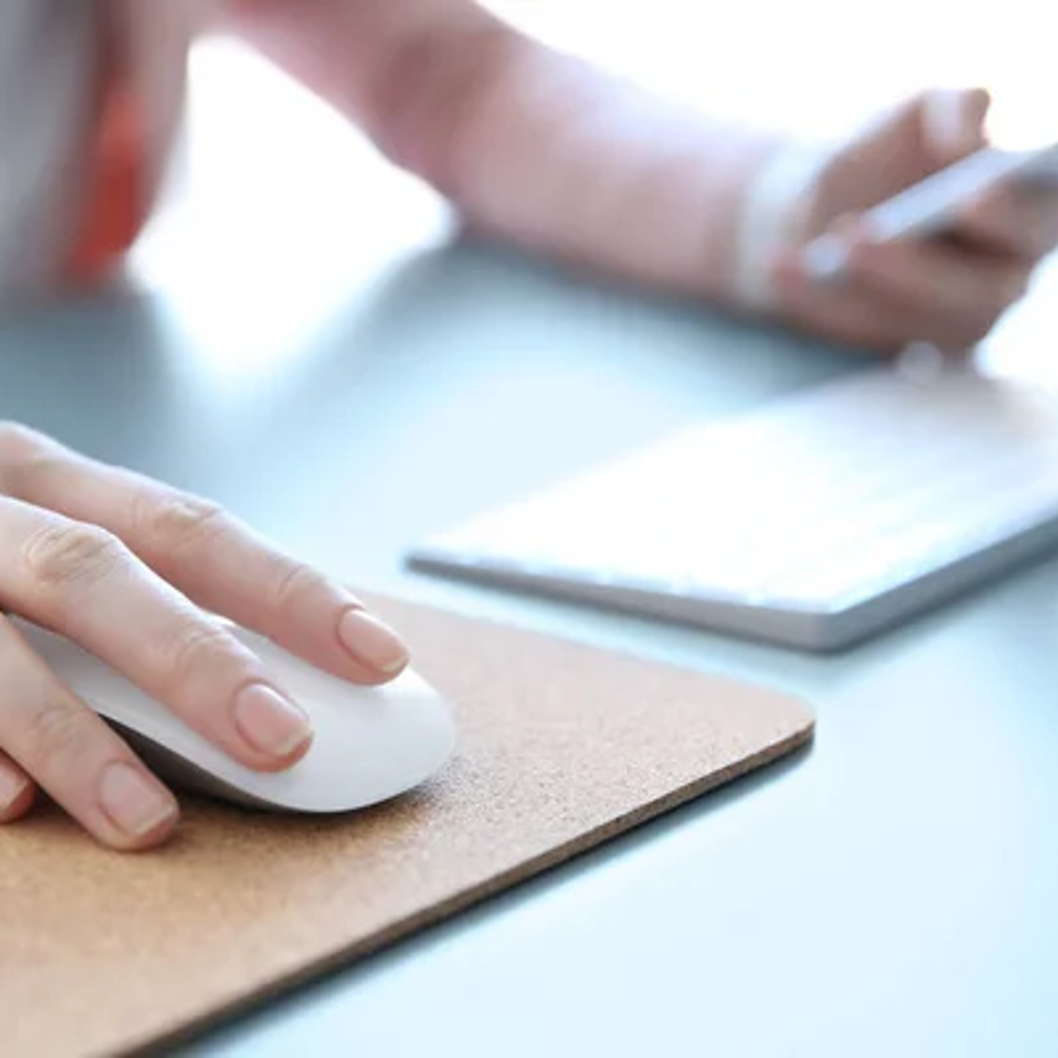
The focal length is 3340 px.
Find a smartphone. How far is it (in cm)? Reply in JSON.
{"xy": [1027, 167], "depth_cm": 101.3}
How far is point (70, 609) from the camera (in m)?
0.703
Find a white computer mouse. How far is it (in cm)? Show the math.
Location: (329, 768)
Edges: (33, 646), (445, 757)
Size in pixels = sqrt((445 - 33)^2 + (757 - 646)^2) = 427 px
Real size: about 8.8 cm
Distance from the camera = focal length * real size / size in pixels = 3340 * 8.8 / 427 = 68.8 cm
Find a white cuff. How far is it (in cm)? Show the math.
Location: (773, 220)
Edges: (741, 305), (802, 146)
Size in pixels = sqrt((802 - 741)^2 + (305 - 146)^2) = 170 px
Real size: about 5.5 cm
Distance from the camera = focal length * real size / size in pixels = 3340 * 5.5 / 170 = 108.1 cm
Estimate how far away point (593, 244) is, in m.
1.141
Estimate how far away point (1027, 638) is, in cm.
78.8
